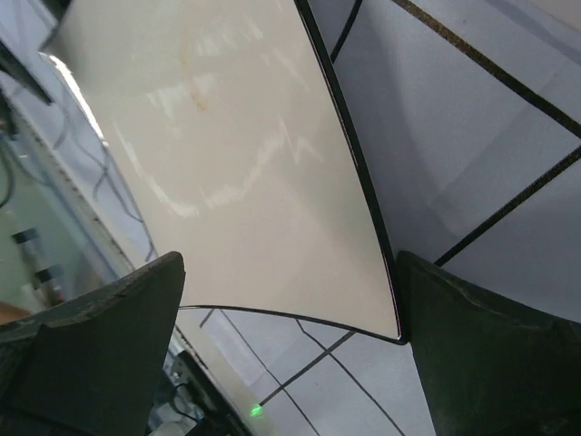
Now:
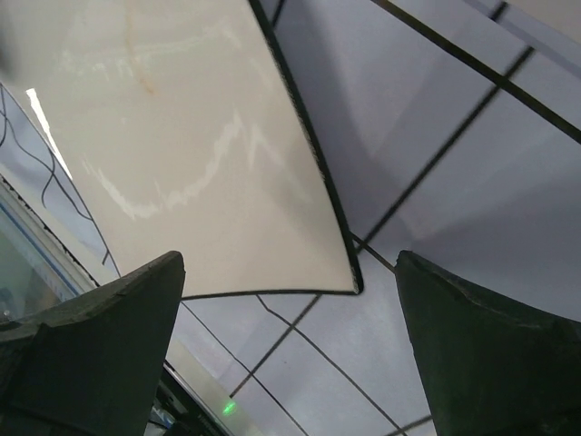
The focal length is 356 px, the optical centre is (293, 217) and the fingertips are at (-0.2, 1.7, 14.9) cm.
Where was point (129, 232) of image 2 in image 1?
[171, 231]
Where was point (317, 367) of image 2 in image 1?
[349, 393]
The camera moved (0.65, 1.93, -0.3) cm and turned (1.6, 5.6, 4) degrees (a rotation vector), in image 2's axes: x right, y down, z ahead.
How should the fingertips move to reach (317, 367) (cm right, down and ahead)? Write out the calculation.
Same point in image 1: (349, 393)
Lens distortion: small
With the camera's turn undone = (349, 393) rotated by (-1.6, -5.6, -4) degrees = (327, 400)
Parallax in y = 400 - 367 = 33 px
Pixels from centre = 400 - 217 = 183 px
Depth = (focal length × move down - pixels from centre × move ahead) / parallax = (356 × 1.93 - 183 × (-0.3)) / 33 = (687.08 - (-54.9)) / 33 = 741.98 / 33 = 22.5 cm
Right of the camera = (x - centre x) × depth / focal length = (317 - 293) × 22.5 / 356 = 1.5 cm
Down from the camera = (y - centre y) × depth / focal length = (367 - 217) × 22.5 / 356 = 9.5 cm
From the fingertips = (right, down, depth) - fingertips = (1.5, 9.5, 22.5) - (-0.2, 1.7, 14.9) = (1.7, 7.8, 7.6) cm
Between the fingers? no
